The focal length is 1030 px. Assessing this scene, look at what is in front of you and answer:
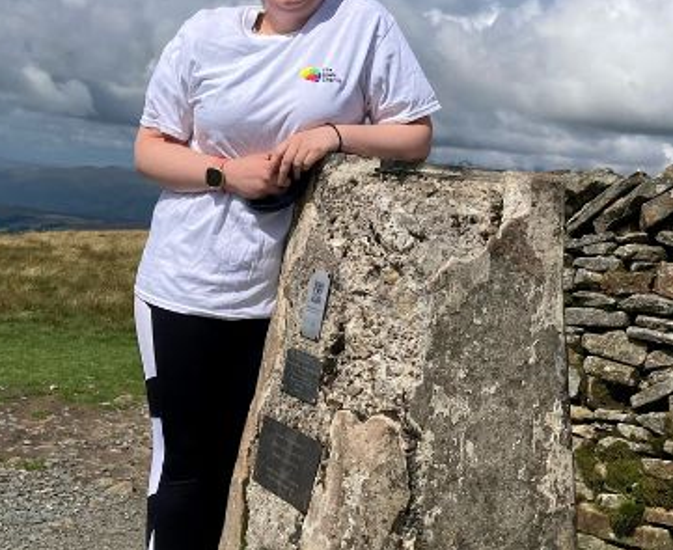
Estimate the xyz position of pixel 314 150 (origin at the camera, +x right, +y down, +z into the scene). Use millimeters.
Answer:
(-80, -444, 3668)

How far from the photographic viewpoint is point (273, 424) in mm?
4023

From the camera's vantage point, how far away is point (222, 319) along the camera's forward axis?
13.1ft

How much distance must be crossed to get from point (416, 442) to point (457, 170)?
1.02 meters

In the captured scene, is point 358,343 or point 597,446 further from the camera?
point 597,446

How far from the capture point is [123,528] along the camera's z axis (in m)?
8.38

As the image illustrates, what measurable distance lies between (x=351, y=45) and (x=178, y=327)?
1.24 meters

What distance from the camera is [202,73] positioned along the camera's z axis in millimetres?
3833

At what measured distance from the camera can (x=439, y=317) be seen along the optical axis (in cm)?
366

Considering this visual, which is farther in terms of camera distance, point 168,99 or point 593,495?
point 593,495

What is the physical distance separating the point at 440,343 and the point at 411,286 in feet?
0.76

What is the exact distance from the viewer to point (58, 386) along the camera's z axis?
1459 centimetres

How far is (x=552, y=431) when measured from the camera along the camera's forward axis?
3930mm

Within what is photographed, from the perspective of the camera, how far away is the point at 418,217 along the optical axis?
3720 mm

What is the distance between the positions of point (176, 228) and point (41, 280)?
79.5 ft

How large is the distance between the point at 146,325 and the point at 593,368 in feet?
16.5

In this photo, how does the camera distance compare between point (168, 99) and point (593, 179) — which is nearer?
point (168, 99)

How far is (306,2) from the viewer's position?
3.78m

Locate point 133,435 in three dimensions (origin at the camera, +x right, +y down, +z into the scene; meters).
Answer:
(-2.37, 1.87, 11.89)

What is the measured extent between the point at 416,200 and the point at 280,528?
53.2 inches

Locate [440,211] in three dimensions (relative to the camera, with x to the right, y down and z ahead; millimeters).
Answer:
(376, -228, 3730)
